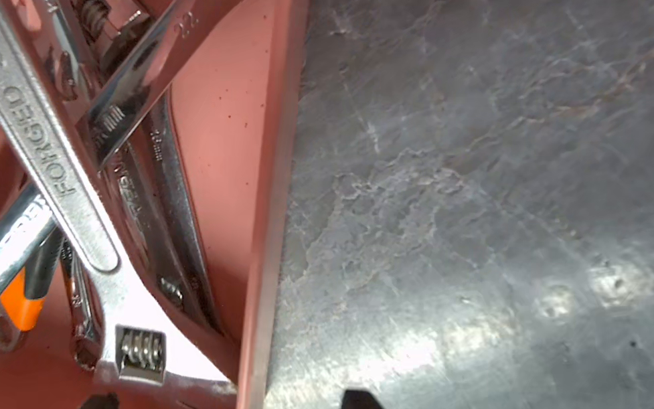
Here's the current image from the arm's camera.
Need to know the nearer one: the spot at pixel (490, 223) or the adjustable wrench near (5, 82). the adjustable wrench near (5, 82)
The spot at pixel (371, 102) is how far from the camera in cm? roughly 18.1cm
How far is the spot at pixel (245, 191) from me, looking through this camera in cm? roughly 19.3cm
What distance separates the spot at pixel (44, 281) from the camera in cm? roughly 18.1cm
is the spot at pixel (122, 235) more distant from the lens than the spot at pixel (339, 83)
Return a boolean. false
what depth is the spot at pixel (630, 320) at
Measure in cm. roughly 19.4cm
